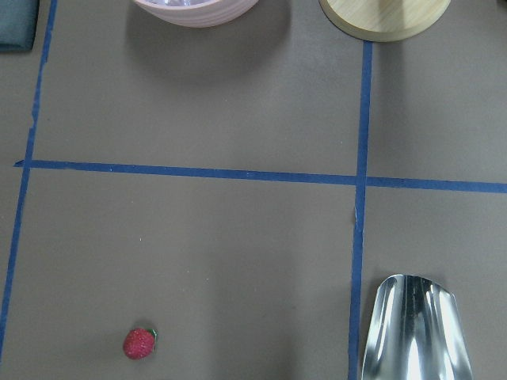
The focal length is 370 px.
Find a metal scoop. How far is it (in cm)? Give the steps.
Position in the image: (416, 340)
Edge pixels: (370, 327), (460, 327)
Apparent span = 460 - 370 = 90 px
Actual span ≈ 8.4 cm
Distance from the camera = focal length × actual span / apparent span = 370 × 8.4 / 90 = 34.5 cm
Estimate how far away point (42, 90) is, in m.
0.463
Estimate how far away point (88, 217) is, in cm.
43.2
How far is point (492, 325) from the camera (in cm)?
35.4
